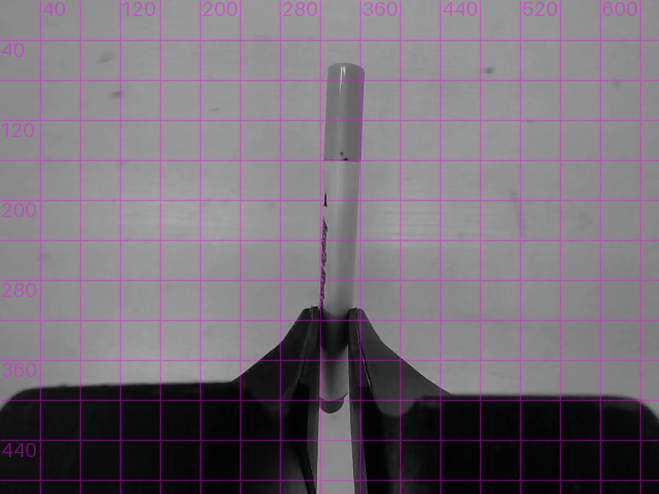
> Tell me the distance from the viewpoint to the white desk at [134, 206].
280 mm
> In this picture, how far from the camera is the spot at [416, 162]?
260 mm
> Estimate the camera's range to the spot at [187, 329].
275 mm
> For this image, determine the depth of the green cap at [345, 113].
128 mm
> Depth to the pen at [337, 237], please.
135 mm
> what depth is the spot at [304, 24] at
270 mm
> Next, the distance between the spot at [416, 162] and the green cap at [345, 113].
142 mm
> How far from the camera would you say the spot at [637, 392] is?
244 mm
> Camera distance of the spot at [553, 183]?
251 mm
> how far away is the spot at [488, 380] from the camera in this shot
254 mm
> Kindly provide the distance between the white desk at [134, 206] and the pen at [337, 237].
205 mm
